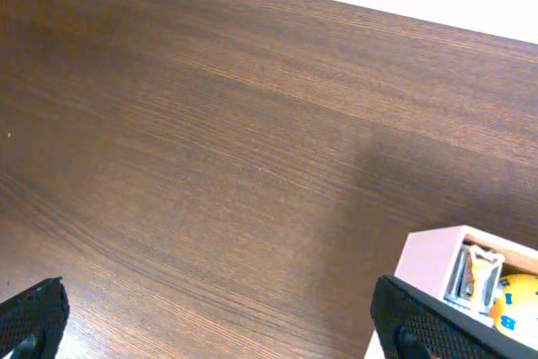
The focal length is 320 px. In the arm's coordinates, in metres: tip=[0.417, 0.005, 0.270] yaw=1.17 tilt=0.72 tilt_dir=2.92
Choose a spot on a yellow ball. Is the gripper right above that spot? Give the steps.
Yellow ball: pixel (514, 313)
Going straight down, the gripper lands at: (257, 270)
Offset right in the image ≈ 0.216 m
Offset up in the image ≈ -0.031 m
Image right, in the arm's axes = (cos(yaw), sin(yaw)) = (cos(1.17), sin(1.17)) = (0.390, 0.921)
Image up, in the arm's axes = (-sin(yaw), cos(yaw)) = (-0.921, 0.390)
Move = offset right · image right + offset up · image up = 0.216 · (0.390, 0.921) + (-0.031) · (-0.921, 0.390) = (0.113, 0.187) m
New position = tip + move = (0.417, 0.005) + (0.113, 0.187) = (0.530, 0.192) m
Length of the move = √(0.113² + 0.187²) = 0.218 m
Lined up (within 0.02 m)? 0.218 ≥ 0.02, so no
